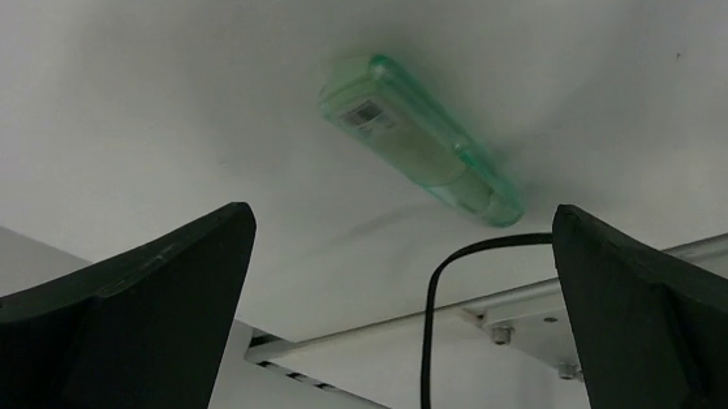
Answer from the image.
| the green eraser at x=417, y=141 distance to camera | 6 inches. |
